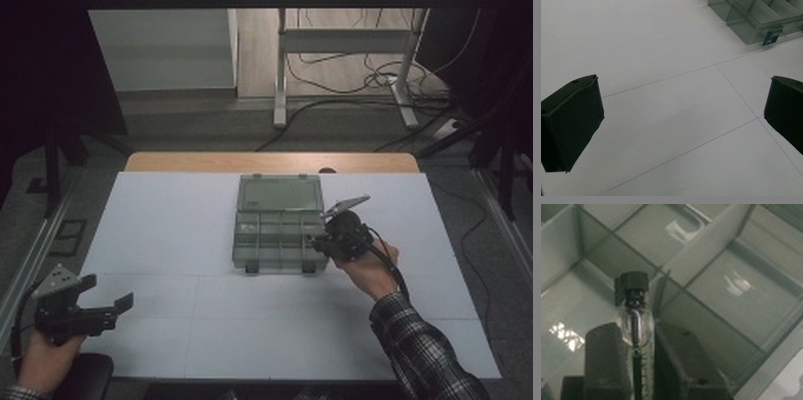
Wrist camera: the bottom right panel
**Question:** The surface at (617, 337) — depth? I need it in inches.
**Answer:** 3.7 inches or so.

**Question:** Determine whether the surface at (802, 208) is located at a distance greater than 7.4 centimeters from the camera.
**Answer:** Yes

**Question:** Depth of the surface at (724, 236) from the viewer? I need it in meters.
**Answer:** About 0.192 meters from the camera.

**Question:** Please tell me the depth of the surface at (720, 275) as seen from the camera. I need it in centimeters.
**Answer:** Looks like 20.1 centimeters.

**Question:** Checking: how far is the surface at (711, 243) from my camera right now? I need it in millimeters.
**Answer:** It's roughly 180 millimeters from the lens.

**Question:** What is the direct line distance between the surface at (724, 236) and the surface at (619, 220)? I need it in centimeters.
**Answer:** I get 5.3 centimeters.

